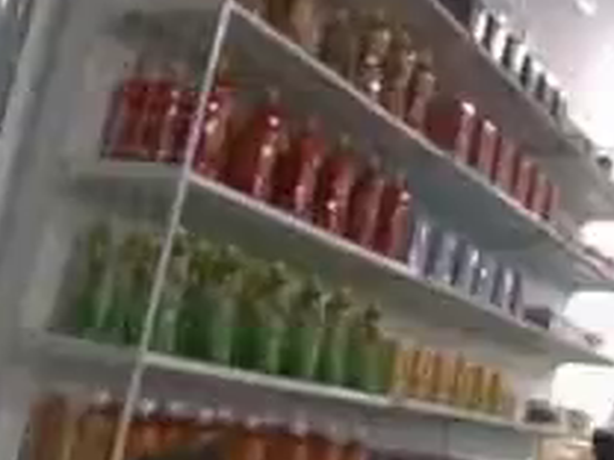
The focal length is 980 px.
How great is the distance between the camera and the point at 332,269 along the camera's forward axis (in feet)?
7.67

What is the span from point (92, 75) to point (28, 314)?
0.47 metres

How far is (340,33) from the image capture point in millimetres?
2286

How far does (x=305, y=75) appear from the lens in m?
2.00

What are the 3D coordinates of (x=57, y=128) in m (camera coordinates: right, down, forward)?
(-0.465, -0.191, 1.869)

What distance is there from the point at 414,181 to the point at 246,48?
0.94 metres

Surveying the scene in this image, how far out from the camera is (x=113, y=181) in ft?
5.97

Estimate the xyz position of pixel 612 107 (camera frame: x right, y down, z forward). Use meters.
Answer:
(1.447, -0.578, 4.540)

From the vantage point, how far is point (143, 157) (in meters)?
1.85

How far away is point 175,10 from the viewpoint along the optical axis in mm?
1789

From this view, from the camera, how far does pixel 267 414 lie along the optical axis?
86.93 inches

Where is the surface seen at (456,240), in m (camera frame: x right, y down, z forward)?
(0.492, 0.034, 3.195)

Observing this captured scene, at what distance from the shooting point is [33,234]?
186.0 cm

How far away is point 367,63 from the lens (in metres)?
2.29

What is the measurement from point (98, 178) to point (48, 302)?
260 millimetres
